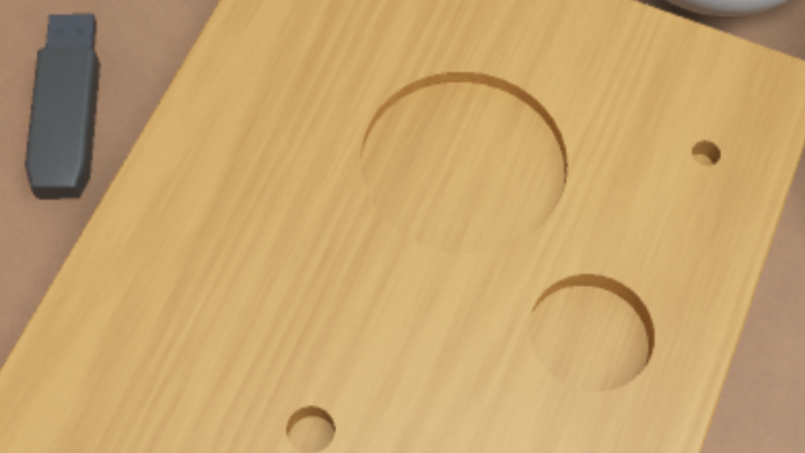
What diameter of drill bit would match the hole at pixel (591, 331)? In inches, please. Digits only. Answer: 1
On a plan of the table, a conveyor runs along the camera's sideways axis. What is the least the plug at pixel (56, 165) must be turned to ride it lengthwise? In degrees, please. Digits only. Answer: 88
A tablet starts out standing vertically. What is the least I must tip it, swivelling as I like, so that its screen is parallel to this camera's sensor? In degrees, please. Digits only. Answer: 65
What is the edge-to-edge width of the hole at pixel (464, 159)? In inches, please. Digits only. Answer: 2
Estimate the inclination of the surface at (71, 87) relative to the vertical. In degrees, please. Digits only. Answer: 90
